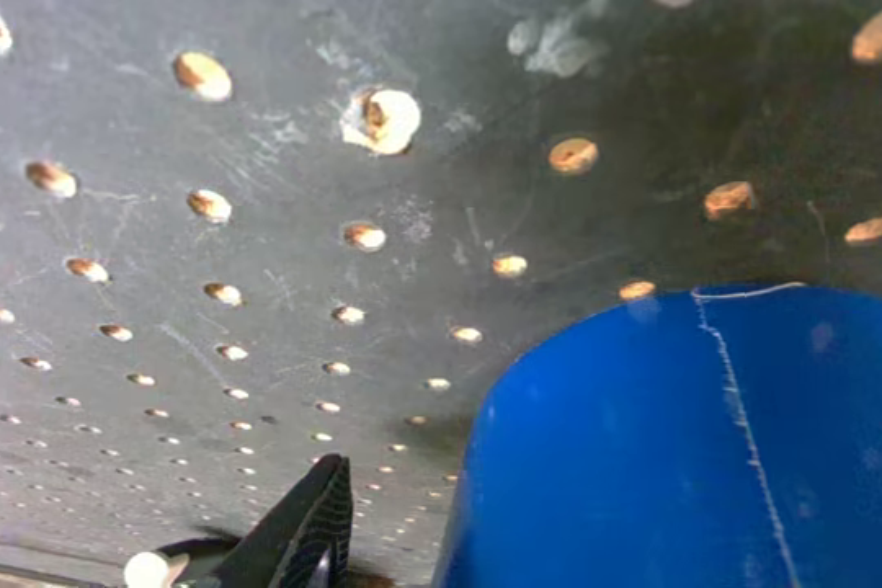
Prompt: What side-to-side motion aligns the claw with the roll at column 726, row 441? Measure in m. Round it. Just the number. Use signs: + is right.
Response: +0.03

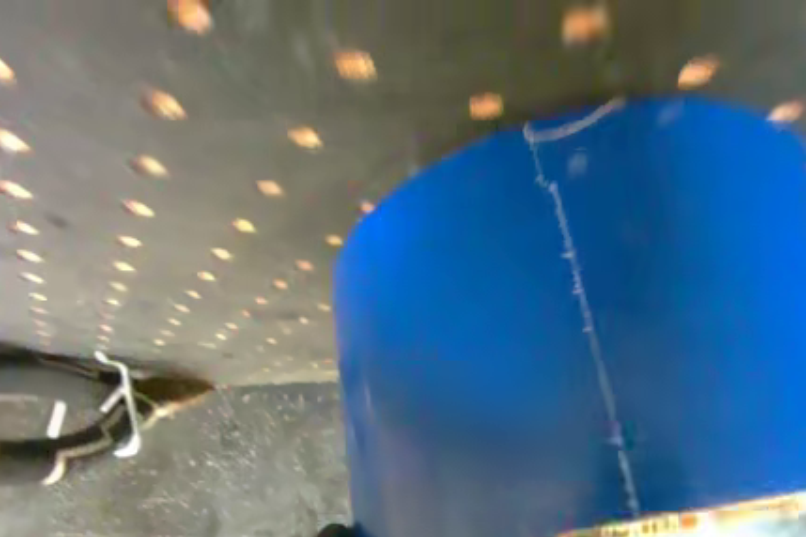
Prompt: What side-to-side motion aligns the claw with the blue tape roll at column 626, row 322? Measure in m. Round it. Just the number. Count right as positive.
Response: +0.02

